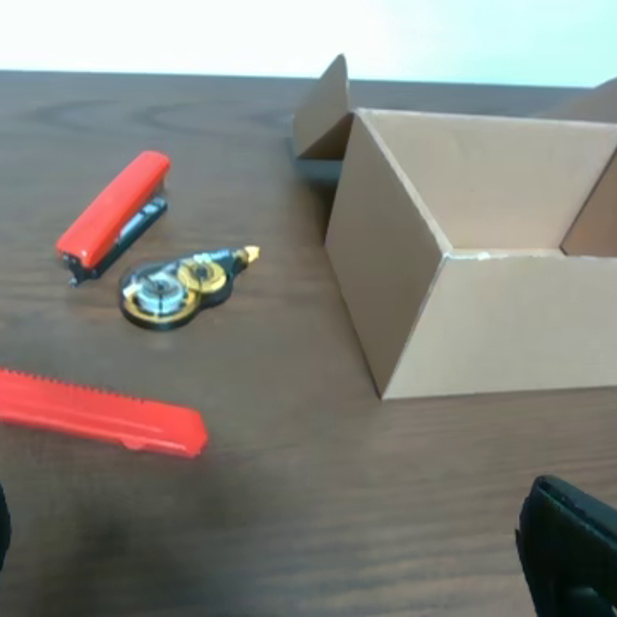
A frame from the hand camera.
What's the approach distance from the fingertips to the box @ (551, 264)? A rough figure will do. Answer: 151 millimetres
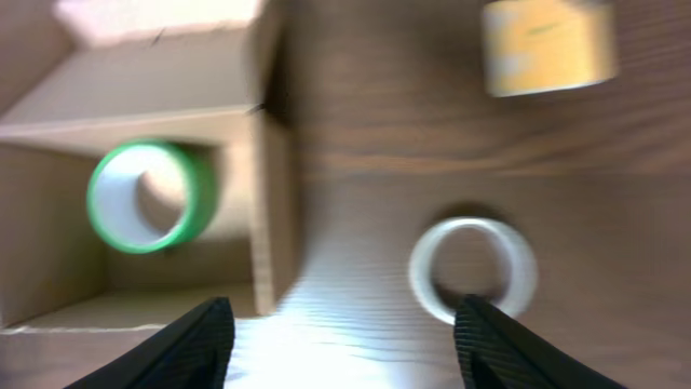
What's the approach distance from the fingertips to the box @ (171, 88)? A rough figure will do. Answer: 189 millimetres
